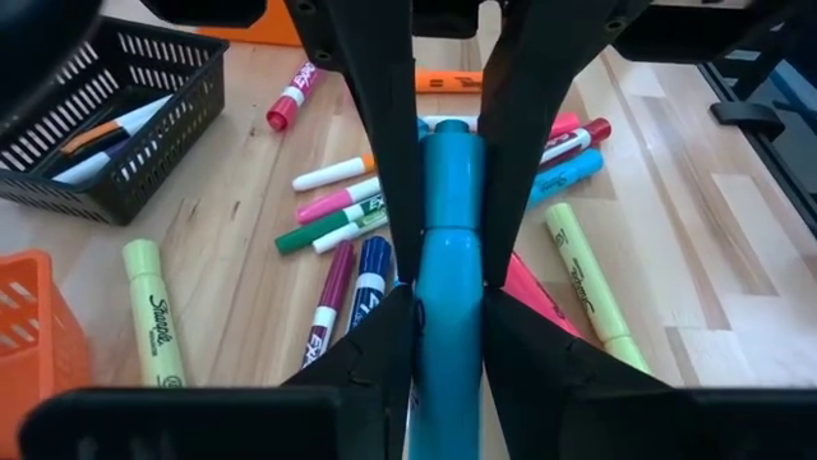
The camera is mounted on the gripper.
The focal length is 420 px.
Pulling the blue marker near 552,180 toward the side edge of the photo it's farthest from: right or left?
left
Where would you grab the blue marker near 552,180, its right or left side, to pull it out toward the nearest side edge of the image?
right
